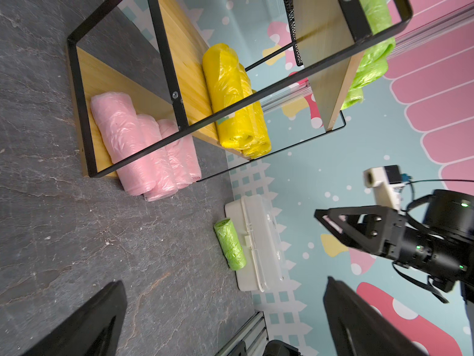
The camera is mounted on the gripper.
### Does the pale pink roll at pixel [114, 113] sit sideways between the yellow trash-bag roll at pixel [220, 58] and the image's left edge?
yes

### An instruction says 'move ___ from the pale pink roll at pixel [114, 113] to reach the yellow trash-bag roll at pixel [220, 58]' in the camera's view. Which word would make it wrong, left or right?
left

